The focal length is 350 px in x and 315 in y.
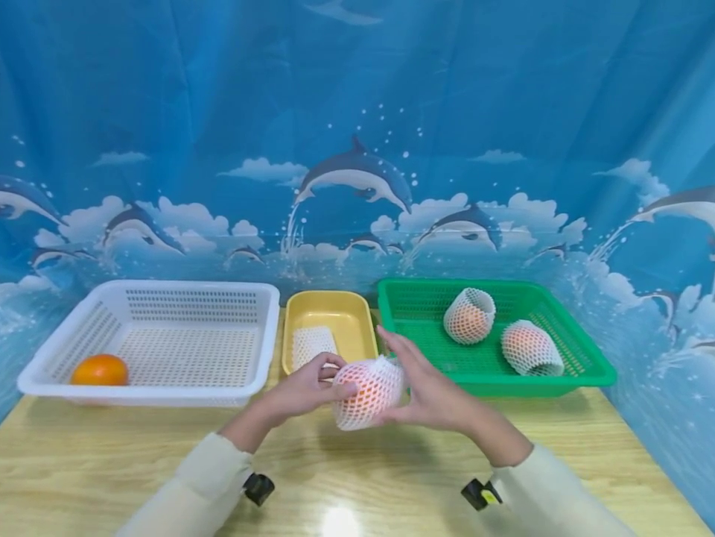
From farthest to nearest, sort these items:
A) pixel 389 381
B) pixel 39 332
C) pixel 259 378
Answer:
pixel 39 332 → pixel 259 378 → pixel 389 381

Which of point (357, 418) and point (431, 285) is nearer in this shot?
point (357, 418)

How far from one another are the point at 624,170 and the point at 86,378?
0.918 m

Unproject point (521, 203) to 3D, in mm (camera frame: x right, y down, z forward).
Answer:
(280, -124, 637)

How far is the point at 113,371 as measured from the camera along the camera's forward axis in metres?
0.543

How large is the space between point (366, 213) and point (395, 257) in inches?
5.24

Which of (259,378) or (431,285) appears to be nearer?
(259,378)

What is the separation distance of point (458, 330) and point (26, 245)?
79.3 centimetres

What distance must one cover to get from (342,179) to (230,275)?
1.026 ft

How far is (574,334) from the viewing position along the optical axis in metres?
0.675

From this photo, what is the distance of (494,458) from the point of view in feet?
1.270

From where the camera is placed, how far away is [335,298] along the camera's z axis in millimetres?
731

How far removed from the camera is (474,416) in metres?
0.403

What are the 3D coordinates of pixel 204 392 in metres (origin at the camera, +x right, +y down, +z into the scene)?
(-0.263, 0.236, 0.586)

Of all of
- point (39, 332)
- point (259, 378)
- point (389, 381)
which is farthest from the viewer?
point (39, 332)

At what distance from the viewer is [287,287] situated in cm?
74.4

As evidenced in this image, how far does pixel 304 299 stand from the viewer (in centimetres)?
72.3

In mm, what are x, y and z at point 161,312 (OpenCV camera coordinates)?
(-402, 100, 690)

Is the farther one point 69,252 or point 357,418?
point 69,252

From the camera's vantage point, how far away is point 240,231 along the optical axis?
1.996 ft

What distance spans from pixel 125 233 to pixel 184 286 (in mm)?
149

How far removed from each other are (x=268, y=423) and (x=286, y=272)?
349mm

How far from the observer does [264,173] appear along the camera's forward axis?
536 millimetres
